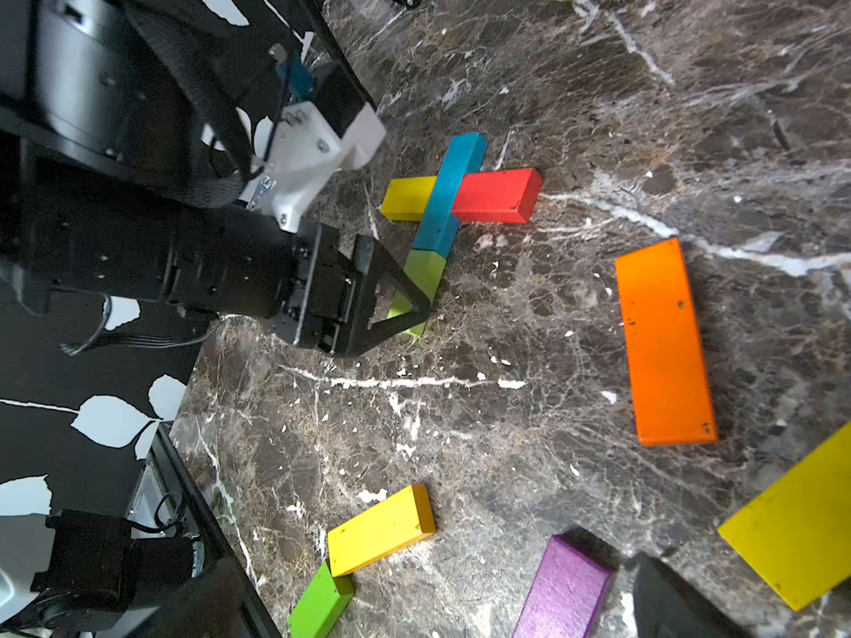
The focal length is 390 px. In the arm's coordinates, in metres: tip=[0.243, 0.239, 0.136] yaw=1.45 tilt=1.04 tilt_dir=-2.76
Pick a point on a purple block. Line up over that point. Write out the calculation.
Purple block: at (560, 610)
Spot straight below the gripper: (591, 560)
Gap right in the picture ≈ -0.017 m
Gap up in the picture ≈ -0.020 m
Picture right, in the arm's axes = (cos(yaw), sin(yaw)) = (cos(1.45), sin(1.45)) = (0.121, 0.993)
Picture up, in the arm's axes = (-sin(yaw), cos(yaw)) = (-0.993, 0.121)
Move = gap right × picture right + gap up × picture up = -0.017 × (0.121, 0.993) + (-0.020) × (-0.993, 0.121) = (0.018, -0.019) m
Goal = tip + move = (0.243, 0.239) + (0.018, -0.019) = (0.261, 0.220) m
Distance to move = √(0.018² + (-0.019)²) = 0.026 m
Already lined up (within 0.02 m)? 0.026 ≥ 0.02, so no
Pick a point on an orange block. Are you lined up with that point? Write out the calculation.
Orange block: at (664, 343)
Spot straight below the gripper: (591, 560)
Gap right in the picture ≈ 0.046 m
Gap up in the picture ≈ 0.085 m
Picture right, in the arm's axes = (cos(yaw), sin(yaw)) = (cos(1.45), sin(1.45)) = (0.121, 0.993)
Picture up, in the arm's axes = (-sin(yaw), cos(yaw)) = (-0.993, 0.121)
Move = gap right × picture right + gap up × picture up = 0.046 × (0.121, 0.993) + 0.085 × (-0.993, 0.121) = (-0.079, 0.056) m
Goal = tip + move = (0.243, 0.239) + (-0.079, 0.056) = (0.164, 0.295) m
Distance to move = √((-0.079)² + 0.056²) = 0.097 m
Lined up (within 0.02 m)? 0.097 ≥ 0.02, so no
